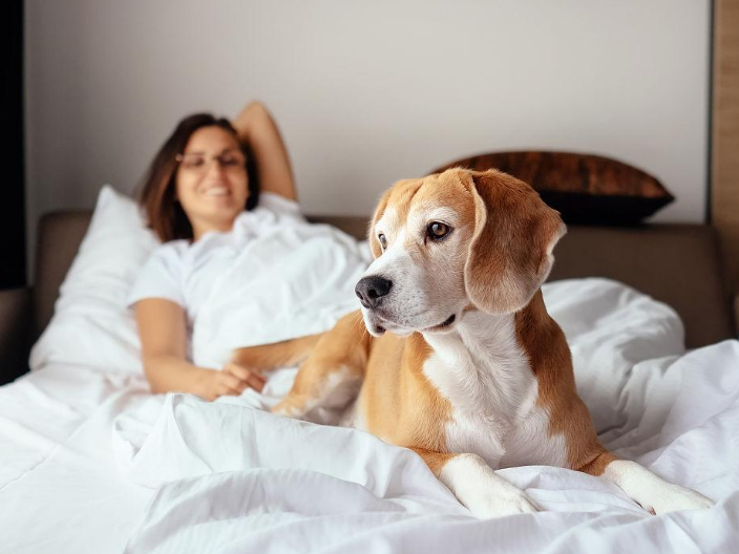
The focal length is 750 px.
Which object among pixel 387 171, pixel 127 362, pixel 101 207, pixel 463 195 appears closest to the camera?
pixel 463 195

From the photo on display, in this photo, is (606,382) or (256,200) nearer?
(606,382)

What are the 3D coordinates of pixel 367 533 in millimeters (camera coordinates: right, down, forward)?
(-2, 302, 880)

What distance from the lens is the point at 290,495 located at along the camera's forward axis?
3.30 ft

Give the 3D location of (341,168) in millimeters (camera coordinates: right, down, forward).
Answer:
(-111, -431, 2966)

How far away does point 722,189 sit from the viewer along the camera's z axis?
280 centimetres

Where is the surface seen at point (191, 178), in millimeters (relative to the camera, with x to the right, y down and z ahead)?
(-566, -312, 2375)

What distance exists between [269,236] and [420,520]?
4.84ft

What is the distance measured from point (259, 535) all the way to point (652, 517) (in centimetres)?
49

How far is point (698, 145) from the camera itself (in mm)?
2875

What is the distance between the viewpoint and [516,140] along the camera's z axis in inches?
114

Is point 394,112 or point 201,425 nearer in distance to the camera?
point 201,425

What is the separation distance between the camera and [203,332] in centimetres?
207

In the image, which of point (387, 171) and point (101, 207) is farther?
point (387, 171)

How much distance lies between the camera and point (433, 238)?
119 centimetres

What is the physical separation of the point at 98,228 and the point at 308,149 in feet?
2.97

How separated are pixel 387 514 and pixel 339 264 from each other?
1262 mm

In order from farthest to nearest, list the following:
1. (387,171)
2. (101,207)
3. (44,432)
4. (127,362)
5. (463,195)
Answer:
(387,171) → (101,207) → (127,362) → (44,432) → (463,195)

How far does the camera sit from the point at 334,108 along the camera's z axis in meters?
2.94

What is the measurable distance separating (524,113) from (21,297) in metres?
1.91

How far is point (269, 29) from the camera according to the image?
2.92 meters

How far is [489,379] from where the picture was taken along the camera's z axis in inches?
48.3

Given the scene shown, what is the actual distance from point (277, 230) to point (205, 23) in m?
1.11
